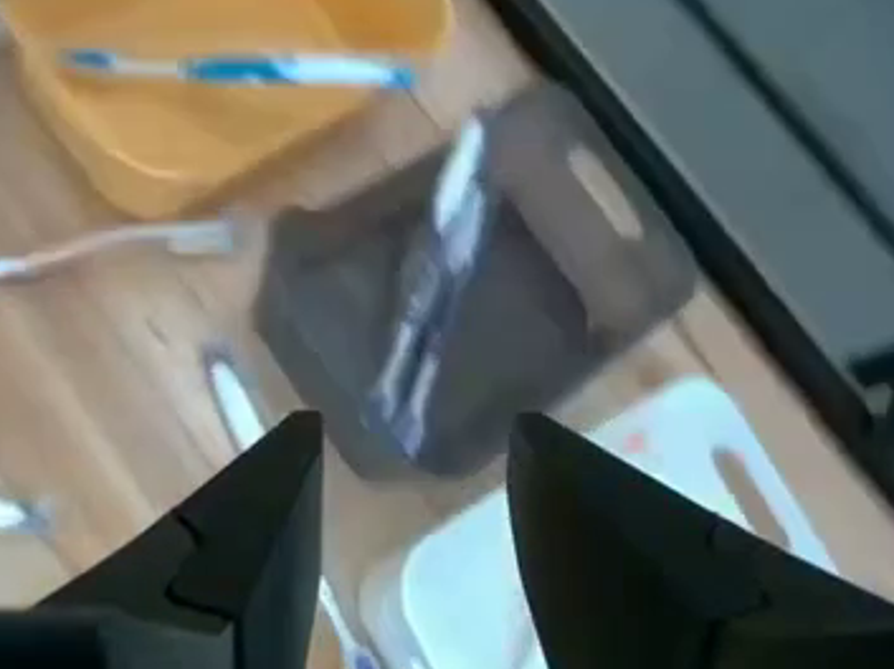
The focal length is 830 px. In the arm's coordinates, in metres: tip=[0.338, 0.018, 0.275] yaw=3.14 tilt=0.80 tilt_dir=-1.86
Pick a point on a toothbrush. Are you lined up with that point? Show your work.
Toothbrush: pixel (214, 69)
Spot straight below the gripper: (181, 591)
Offset right in the picture ≈ -0.006 m, after correcting for the viewing angle (in raw pixels, the point is right of the landing spot)
Offset up in the picture ≈ 0.257 m
Picture right, in the arm's axes = (cos(yaw), sin(yaw)) = (cos(3.14), sin(3.14)) = (-1.000, 0.002)
Picture up, in the arm's axes = (-sin(yaw), cos(yaw)) = (-0.002, -1.000)
Move = offset right × picture right + offset up × picture up = -0.006 × (-1.000, 0.002) + 0.257 × (-0.002, -1.000) = (0.005, -0.257) m
Goal = tip + move = (0.338, 0.018) + (0.005, -0.257) = (0.343, -0.239) m
Length of the move = √(0.005² + (-0.257)²) = 0.257 m
Lined up (within 0.02 m)? 0.257 ≥ 0.02, so no
